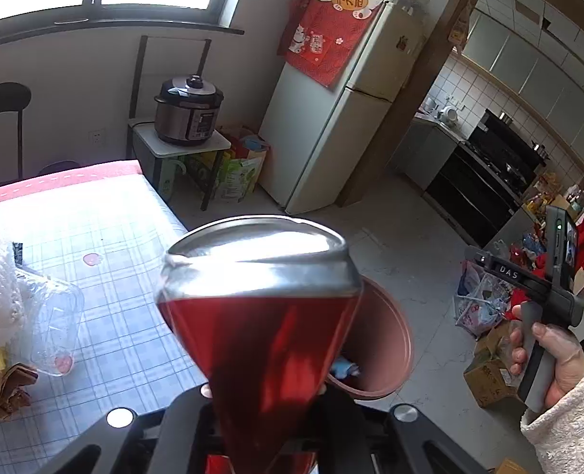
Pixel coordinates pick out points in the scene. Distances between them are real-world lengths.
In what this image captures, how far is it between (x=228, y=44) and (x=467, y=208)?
272.4 cm

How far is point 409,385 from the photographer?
4.271 ft

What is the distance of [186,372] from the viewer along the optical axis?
30.5cm

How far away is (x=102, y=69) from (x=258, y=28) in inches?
33.24

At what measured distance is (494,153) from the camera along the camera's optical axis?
8.699 ft

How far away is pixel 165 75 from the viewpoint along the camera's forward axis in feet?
3.908

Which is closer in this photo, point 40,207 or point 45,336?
point 45,336

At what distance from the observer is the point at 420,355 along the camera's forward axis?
147.6 centimetres

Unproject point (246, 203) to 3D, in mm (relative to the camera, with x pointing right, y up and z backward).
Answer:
(-273, 201, -1754)

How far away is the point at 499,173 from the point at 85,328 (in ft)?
11.300

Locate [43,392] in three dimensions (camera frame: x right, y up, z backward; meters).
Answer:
(-0.276, -0.171, -0.206)

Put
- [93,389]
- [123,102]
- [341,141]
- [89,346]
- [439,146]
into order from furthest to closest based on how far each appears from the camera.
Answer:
1. [439,146]
2. [341,141]
3. [123,102]
4. [89,346]
5. [93,389]

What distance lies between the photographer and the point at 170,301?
63mm

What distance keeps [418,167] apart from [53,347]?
133.38 inches

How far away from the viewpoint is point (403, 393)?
125.4cm

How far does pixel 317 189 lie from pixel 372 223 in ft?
2.122

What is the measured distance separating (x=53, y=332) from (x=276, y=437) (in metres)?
0.350

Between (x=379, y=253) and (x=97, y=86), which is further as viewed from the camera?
(x=379, y=253)

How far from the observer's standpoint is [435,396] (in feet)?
4.302

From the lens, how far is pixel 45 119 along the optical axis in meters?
0.874

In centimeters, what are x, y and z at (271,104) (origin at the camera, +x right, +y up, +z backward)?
(-10.3, 79.4, -163.6)

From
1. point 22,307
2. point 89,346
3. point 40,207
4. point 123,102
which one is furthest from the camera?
point 123,102

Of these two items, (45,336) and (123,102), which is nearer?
(45,336)
